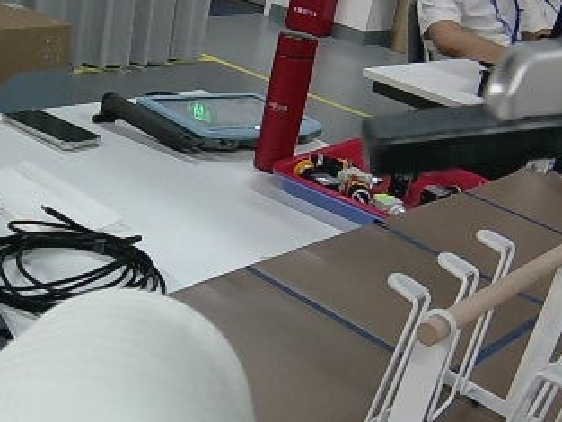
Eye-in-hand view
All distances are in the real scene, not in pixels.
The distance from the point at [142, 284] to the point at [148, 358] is 0.80 m.
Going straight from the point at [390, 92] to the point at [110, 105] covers 0.90 m.
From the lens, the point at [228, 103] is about 1.56 m away.
